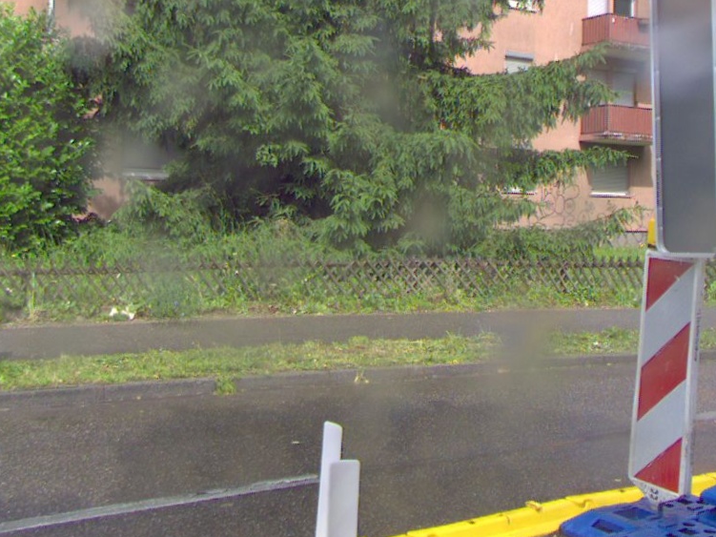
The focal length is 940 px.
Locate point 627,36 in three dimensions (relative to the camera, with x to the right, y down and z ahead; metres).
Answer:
(8.65, -7.20, 30.54)

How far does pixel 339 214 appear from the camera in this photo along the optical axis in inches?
525

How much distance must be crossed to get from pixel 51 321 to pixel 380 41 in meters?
7.78

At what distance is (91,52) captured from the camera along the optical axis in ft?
45.4

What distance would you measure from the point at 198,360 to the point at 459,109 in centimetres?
870

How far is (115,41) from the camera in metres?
13.5

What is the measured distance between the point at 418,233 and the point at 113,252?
4613 millimetres

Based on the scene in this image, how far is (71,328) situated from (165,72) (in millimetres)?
5238

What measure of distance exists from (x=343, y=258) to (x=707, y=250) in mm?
8554

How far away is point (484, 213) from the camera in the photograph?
45.1 ft

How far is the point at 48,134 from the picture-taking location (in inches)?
607

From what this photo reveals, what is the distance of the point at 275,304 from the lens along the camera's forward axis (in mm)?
11923

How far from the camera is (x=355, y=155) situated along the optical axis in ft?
48.8

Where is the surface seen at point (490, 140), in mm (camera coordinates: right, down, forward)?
(2548, -2392, 18330)

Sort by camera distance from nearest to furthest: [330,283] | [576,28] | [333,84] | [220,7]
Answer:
[330,283], [220,7], [333,84], [576,28]

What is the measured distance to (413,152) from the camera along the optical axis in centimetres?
1375

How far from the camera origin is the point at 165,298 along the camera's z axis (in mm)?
11021

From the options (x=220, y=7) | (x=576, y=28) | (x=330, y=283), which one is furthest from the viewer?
(x=576, y=28)

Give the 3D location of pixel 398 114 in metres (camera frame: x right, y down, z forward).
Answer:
(0.68, -2.57, 16.34)

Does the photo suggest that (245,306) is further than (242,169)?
No

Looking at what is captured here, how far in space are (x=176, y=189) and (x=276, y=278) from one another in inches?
225

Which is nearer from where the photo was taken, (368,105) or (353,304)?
(353,304)

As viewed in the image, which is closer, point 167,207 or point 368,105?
point 167,207
